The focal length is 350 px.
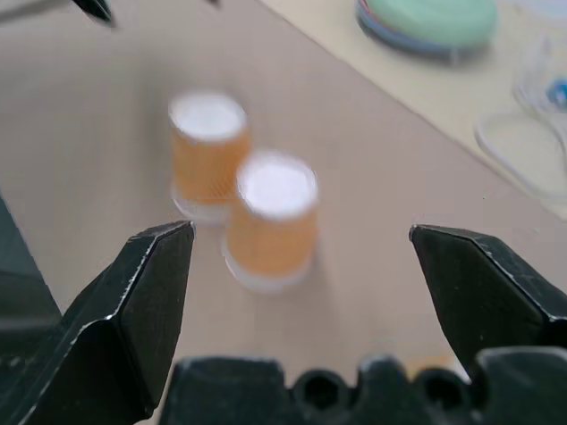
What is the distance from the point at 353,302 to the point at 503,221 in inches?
6.96

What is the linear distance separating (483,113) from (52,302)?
1.593 ft

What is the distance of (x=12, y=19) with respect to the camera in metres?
0.431

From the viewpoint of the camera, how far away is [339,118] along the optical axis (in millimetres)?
395

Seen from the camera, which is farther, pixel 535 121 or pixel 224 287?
pixel 535 121

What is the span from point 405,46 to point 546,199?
0.832ft

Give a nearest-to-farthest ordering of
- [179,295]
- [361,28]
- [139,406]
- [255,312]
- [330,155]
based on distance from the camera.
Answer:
[139,406]
[179,295]
[255,312]
[330,155]
[361,28]

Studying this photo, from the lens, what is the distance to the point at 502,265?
6.8 centimetres

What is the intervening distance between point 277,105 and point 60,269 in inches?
10.42

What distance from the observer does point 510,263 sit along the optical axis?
0.227 ft

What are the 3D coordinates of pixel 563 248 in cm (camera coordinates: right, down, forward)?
(25.5, 3.3, 32.2)

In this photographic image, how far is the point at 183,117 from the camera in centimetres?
24.4

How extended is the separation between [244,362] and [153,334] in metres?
0.024

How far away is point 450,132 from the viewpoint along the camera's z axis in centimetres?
40.2

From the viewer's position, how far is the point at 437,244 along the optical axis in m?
0.088

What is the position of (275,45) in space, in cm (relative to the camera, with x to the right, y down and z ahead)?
(-1.0, -22.3, 47.0)

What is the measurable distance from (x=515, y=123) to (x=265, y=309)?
0.381 m

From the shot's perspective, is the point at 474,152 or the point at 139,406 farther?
the point at 474,152

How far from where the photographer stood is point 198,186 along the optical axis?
0.256 metres

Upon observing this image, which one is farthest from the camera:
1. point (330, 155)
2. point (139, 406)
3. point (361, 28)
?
point (361, 28)

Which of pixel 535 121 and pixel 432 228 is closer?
pixel 432 228

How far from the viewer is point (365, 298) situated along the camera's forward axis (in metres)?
0.271

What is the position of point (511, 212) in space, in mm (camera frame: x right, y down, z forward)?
(220, 0, 341)
